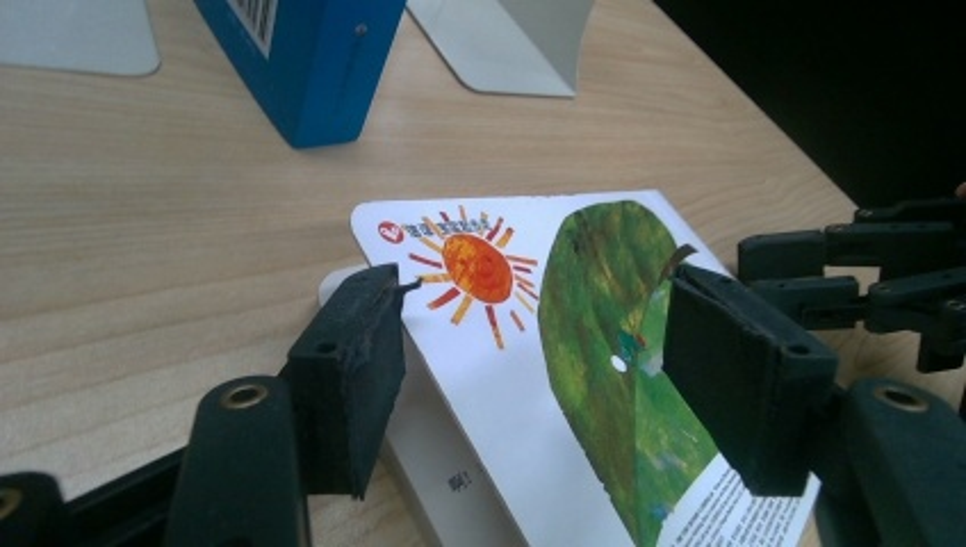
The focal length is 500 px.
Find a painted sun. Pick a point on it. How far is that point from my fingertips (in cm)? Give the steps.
Where the fingertips would meet: at (525, 306), depth ~ 11.4 cm
Painted sun: at (481, 274), depth ~ 13.0 cm
Forward = object depth - fingertip depth = 13.0 - 11.4 = 1.6 cm
Right of the fingertips ~ -1.0 cm
Down from the fingertips ~ -0.7 cm
Straight-line distance = sqrt(forward**2 + right**2 + down**2) = sqrt(1.6**2 + (-1.0)**2 + (-0.7)**2) = 2.0 cm
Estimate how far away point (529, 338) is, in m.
0.12
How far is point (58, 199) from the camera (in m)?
0.13
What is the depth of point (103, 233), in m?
0.13
